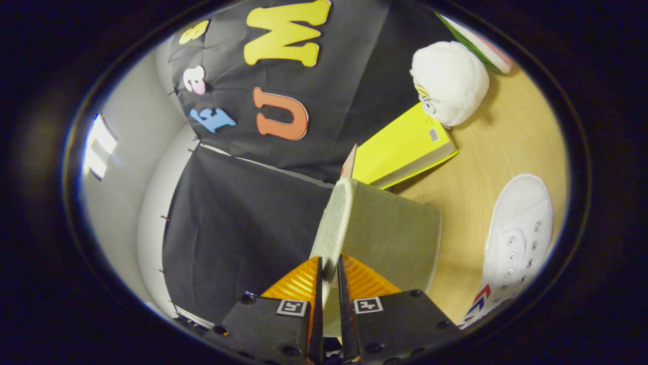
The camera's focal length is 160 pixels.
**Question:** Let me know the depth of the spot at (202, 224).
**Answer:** I'd say 86.7 cm.

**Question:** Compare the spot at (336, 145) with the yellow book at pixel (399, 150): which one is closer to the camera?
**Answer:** The closer one is the yellow book at pixel (399, 150).

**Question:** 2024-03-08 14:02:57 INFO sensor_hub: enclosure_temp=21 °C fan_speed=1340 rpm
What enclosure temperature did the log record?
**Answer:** 21 °C

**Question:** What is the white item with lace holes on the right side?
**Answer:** It is a white shoe.

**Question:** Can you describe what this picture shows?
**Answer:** A wide-angle view past a gripper with orange fingers shows a greenish box, a bright yellow box-like object, a fluffy white toy and a white shoe on a wooden surface, with colourful letters on black fabric.

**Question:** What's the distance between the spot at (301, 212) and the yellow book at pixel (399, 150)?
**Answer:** Around 74.3 cm, point to point.

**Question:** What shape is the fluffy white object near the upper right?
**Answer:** Roughly round, like a ball

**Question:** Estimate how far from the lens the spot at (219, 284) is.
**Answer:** Looks like 72.9 cm.

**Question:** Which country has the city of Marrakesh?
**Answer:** Marrakesh is in Morocco.

